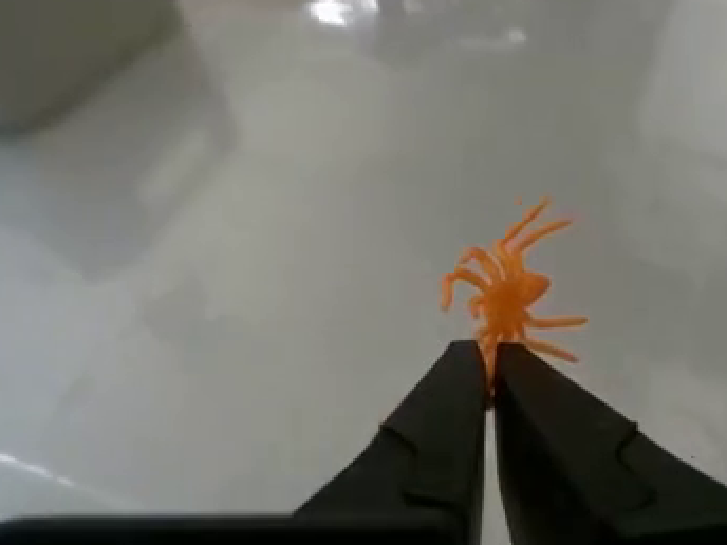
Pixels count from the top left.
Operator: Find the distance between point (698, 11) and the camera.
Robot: 11.6 inches
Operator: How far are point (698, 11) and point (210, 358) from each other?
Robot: 10.3 inches
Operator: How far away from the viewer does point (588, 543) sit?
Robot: 2.4 inches
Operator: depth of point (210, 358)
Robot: 8.0 inches
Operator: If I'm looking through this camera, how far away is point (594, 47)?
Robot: 11.3 inches
